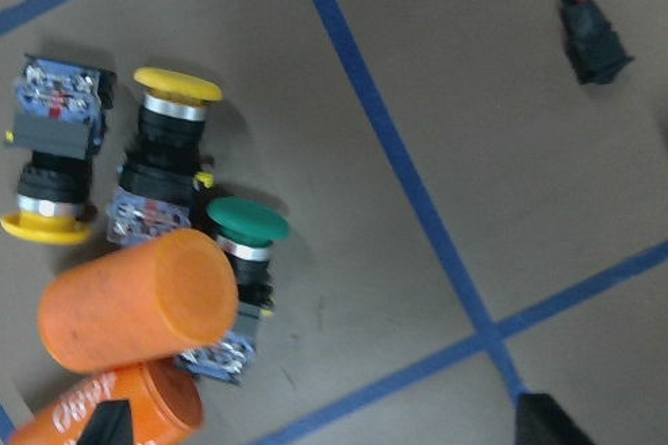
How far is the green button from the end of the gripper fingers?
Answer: Approx. 4.8 inches
